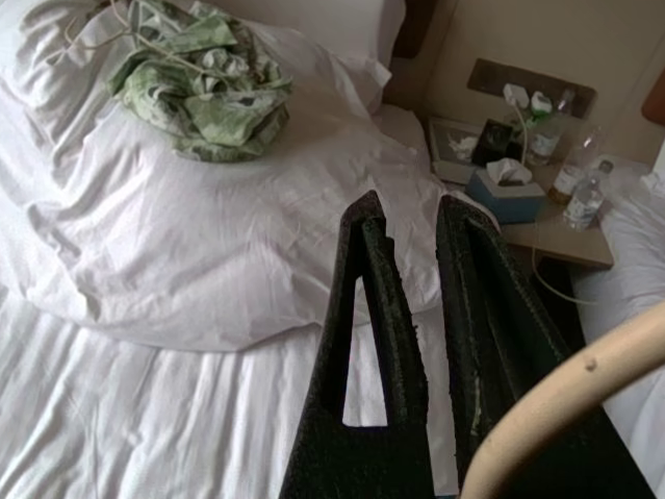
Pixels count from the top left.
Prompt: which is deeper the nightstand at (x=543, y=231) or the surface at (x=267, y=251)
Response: nightstand at (x=543, y=231)

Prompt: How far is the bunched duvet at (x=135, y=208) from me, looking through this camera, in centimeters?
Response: 98.0

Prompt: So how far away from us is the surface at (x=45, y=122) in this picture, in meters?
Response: 0.975

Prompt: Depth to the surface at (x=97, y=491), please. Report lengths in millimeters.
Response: 866

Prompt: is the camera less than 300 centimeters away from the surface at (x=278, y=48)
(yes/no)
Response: yes

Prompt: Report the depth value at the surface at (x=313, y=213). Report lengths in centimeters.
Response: 104.6

